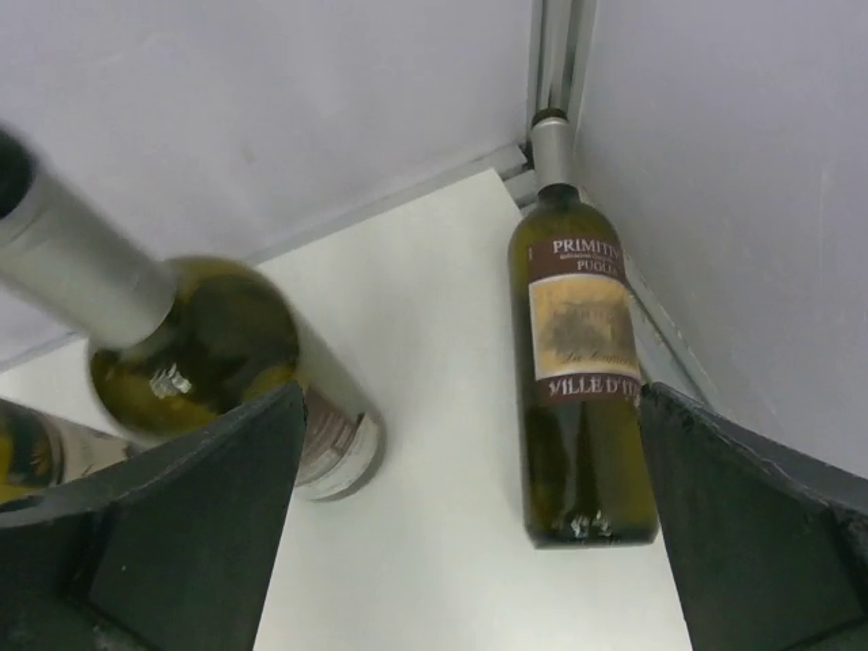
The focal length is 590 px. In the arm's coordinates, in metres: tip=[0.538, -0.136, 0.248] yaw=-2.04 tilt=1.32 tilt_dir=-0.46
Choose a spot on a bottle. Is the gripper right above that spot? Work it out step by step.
Bottle: pixel (587, 498)
Spot straight below the gripper: (486, 511)
Offset right in the image ≈ 0.053 m
Offset up in the image ≈ -0.002 m
Image right, in the arm's axes = (cos(yaw), sin(yaw)) = (cos(-2.04), sin(-2.04)) = (-0.452, -0.892)
Image up, in the arm's axes = (-sin(yaw), cos(yaw)) = (0.892, -0.452)
Move = offset right · image right + offset up · image up = 0.053 · (-0.452, -0.892) + (-0.002) · (0.892, -0.452) = (-0.026, -0.046) m
Target = tip + move = (0.538, -0.136) + (-0.026, -0.046) = (0.512, -0.182) m
Distance to move = √((-0.026)² + (-0.046)²) = 0.053 m
Lined up (within 0.02 m)? 0.053 ≥ 0.02, so no
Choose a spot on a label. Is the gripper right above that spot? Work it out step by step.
Label: pixel (581, 311)
Spot straight below the gripper: (486, 511)
Offset right in the image ≈ 0.055 m
Offset up in the image ≈ 0.099 m
Image right, in the arm's axes = (cos(yaw), sin(yaw)) = (cos(-2.04), sin(-2.04)) = (-0.452, -0.892)
Image up, in the arm's axes = (-sin(yaw), cos(yaw)) = (0.892, -0.452)
Move = offset right · image right + offset up · image up = 0.055 · (-0.452, -0.892) + 0.099 · (0.892, -0.452) = (0.063, -0.094) m
Target = tip + move = (0.538, -0.136) + (0.063, -0.094) = (0.601, -0.230) m
Distance to move = √(0.063² + (-0.094)²) = 0.113 m
Lined up (within 0.02 m)? 0.113 ≥ 0.02, so no
